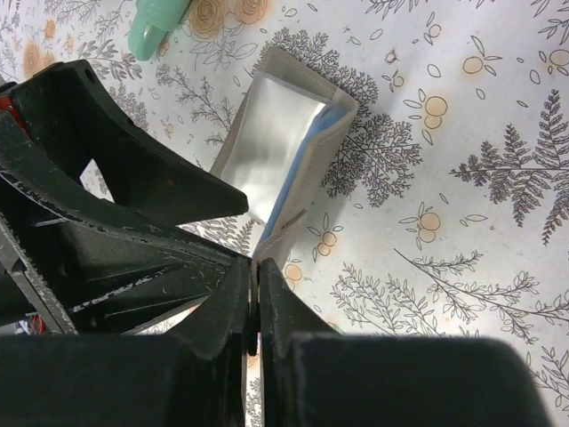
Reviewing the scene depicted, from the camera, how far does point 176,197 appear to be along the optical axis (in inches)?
8.67

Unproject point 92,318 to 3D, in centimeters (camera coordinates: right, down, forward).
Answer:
(-8.4, 4.6, 16.3)

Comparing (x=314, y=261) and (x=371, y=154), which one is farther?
(x=314, y=261)

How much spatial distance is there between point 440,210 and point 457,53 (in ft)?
0.257

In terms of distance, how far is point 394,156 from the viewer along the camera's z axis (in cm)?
21.8

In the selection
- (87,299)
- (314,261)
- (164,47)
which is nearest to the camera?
(87,299)

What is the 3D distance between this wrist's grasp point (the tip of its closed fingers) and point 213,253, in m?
0.024

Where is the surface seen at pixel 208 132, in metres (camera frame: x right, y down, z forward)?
(-0.058, -0.061, 0.289)

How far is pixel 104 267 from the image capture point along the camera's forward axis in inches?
6.23

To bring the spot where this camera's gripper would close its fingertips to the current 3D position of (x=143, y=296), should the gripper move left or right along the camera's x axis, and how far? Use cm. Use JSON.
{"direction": "left", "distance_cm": 5.2}

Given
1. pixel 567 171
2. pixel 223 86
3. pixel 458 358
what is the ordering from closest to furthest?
1. pixel 458 358
2. pixel 567 171
3. pixel 223 86

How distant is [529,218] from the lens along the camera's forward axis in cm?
18.8

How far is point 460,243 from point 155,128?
0.248 meters

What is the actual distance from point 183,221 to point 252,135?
75 millimetres

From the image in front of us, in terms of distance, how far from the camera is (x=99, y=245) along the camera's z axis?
0.152 metres

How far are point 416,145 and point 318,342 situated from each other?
0.643ft

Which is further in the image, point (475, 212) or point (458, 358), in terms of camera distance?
point (475, 212)

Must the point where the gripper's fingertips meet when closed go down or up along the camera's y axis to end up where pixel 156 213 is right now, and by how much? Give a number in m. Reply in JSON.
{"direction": "up", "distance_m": 0.020}

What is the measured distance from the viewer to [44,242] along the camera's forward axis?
14.1 cm

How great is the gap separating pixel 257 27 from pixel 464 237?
0.183 meters

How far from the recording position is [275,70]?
0.252m

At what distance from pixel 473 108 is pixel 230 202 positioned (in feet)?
0.445

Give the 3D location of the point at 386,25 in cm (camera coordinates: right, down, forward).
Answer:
(5.5, -10.2, 21.3)

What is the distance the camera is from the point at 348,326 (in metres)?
0.244

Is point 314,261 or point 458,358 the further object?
point 314,261

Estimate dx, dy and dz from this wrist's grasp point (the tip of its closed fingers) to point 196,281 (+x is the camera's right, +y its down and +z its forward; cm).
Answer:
(-2.8, 1.0, 2.1)

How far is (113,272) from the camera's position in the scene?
6.29 inches
